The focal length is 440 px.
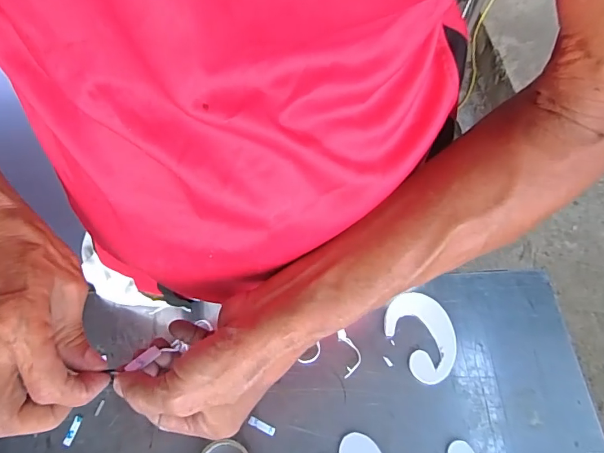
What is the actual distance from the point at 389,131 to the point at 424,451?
29.0 cm

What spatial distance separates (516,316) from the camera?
0.47 meters

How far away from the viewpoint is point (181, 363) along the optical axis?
0.24m

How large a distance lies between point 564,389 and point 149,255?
1.313 feet

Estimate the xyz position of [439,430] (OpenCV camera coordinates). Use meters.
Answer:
(0.124, 0.187, 0.401)

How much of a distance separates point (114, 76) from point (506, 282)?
1.414 ft

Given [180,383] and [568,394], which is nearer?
[180,383]

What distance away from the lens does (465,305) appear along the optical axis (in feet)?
1.54

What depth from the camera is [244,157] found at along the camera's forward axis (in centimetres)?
24.0

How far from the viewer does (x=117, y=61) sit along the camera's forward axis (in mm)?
196

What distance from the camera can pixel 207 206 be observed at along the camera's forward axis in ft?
0.79

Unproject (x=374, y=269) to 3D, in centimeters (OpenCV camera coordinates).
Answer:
(4.1, 2.6, 25.9)

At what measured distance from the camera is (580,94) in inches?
10.05

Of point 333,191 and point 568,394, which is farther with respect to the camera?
point 568,394

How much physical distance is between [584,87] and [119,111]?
0.792 feet

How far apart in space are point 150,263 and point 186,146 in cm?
9.8

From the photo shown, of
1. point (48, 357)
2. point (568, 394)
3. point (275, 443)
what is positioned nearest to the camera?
point (48, 357)

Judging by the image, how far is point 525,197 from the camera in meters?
0.27

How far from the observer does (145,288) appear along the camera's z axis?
0.40 metres

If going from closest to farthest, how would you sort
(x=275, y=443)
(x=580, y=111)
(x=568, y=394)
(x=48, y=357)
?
1. (x=48, y=357)
2. (x=580, y=111)
3. (x=275, y=443)
4. (x=568, y=394)

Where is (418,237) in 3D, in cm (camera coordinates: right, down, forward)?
(6.7, 0.7, 26.4)

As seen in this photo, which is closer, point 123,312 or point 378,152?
point 378,152

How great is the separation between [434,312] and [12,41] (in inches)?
16.21
